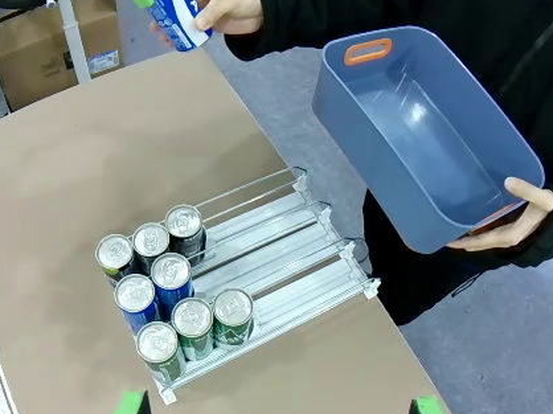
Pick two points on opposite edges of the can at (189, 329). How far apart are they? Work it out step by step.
Actual size ≈ 4.4 cm
Edges: (175, 330), (211, 328)
Apparent size = √((211 − 175)² + (330 − 328)²) = 36 px
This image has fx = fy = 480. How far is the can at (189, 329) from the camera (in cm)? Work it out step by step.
Distance from the camera = focal length × actual size ÷ apparent size = 480 × 4.4 ÷ 36 = 58.7 cm
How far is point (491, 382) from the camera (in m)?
1.687
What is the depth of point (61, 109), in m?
0.870
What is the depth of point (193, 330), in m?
0.575
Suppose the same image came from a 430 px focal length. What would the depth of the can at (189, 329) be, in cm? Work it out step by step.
Distance from the camera = focal length × actual size ÷ apparent size = 430 × 4.4 ÷ 36 = 52.6 cm
